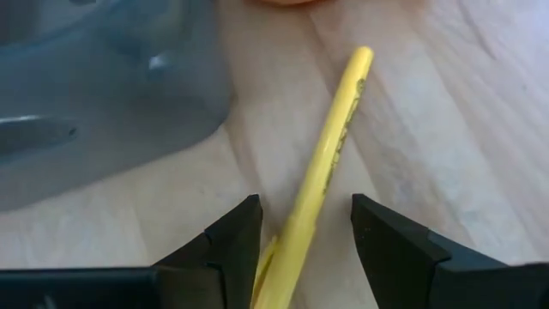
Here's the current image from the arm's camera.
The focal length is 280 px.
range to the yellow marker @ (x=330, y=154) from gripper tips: 2.3 cm
